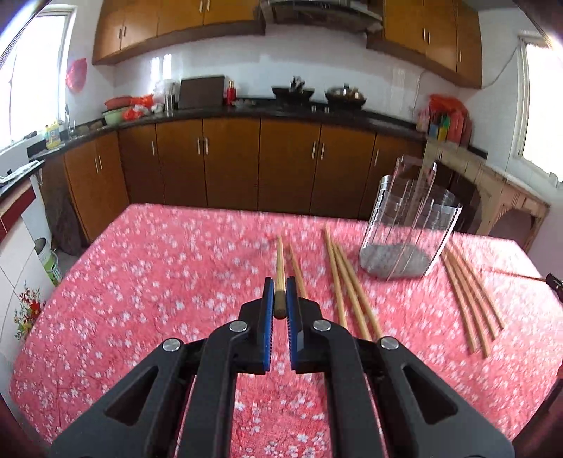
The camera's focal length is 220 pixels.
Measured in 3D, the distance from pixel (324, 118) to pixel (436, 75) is 153 centimeters.
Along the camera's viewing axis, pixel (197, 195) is 152 centimeters out.
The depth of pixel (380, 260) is 30 centimeters.
